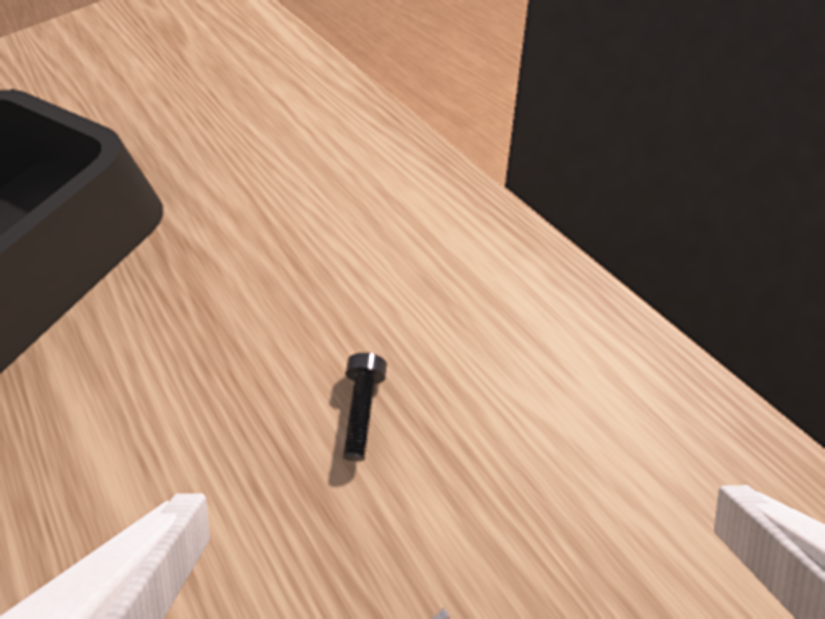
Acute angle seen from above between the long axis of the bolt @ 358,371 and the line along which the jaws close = 85 deg
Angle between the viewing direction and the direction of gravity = 33 deg
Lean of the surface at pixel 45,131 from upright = 0 deg
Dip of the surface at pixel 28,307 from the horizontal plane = 90 deg
